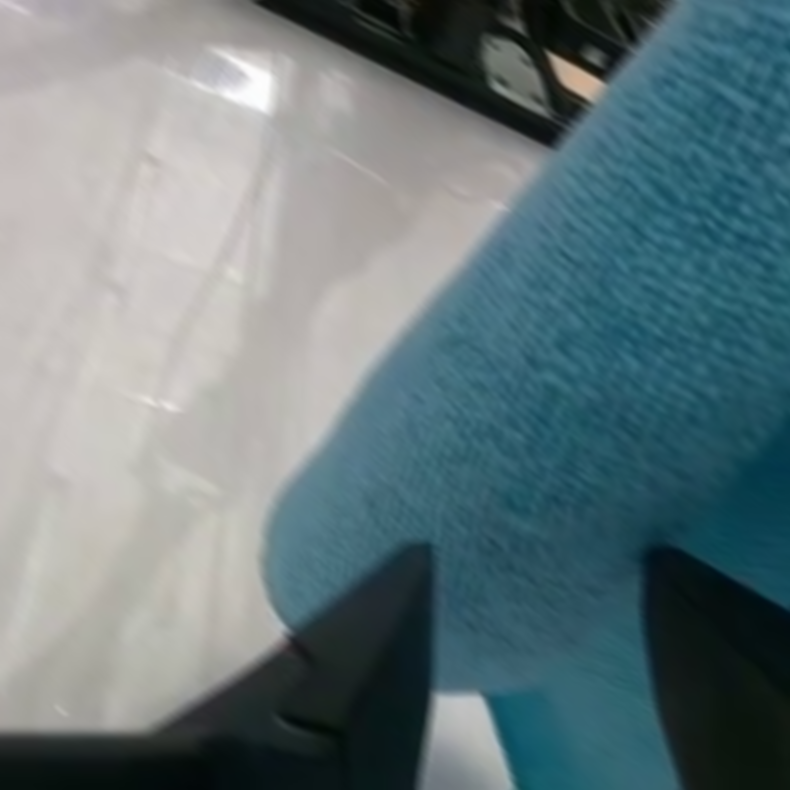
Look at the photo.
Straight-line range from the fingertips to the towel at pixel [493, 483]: 0.014 m.
